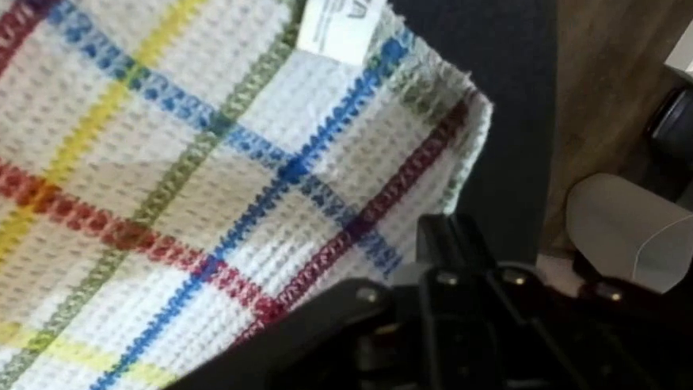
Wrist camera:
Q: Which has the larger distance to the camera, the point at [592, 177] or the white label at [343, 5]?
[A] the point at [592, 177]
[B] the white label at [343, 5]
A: A
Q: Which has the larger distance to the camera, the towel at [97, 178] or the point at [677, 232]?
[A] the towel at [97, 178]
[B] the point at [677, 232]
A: B
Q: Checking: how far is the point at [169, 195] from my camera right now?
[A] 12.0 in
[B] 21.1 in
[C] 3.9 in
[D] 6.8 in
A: D
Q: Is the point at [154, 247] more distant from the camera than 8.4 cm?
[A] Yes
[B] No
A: A
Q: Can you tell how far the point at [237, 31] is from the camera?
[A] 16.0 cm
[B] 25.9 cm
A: A
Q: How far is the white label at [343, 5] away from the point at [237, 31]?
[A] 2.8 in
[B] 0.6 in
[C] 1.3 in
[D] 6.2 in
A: C
